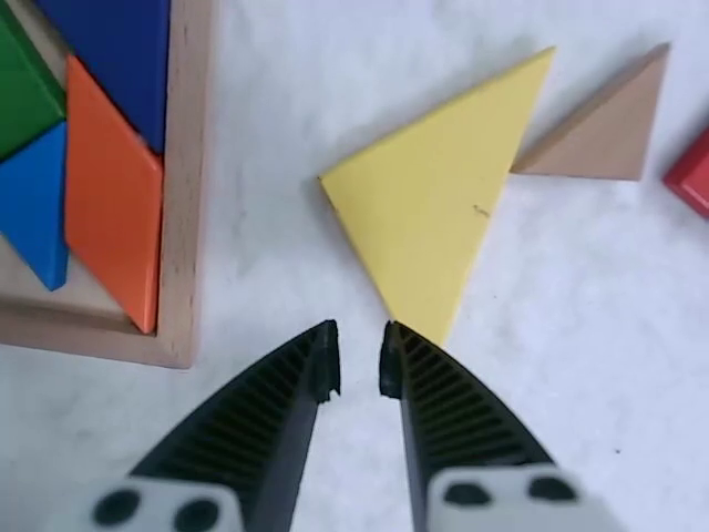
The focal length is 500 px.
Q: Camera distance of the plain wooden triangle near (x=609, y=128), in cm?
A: 12.7cm
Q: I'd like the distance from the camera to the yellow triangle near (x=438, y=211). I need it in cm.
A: 13.5cm
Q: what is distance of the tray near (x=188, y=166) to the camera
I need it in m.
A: 0.139m
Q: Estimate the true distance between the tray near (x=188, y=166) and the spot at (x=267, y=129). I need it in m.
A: 0.024m
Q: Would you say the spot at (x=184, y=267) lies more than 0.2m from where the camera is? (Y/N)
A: N
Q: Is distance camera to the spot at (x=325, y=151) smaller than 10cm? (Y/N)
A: N
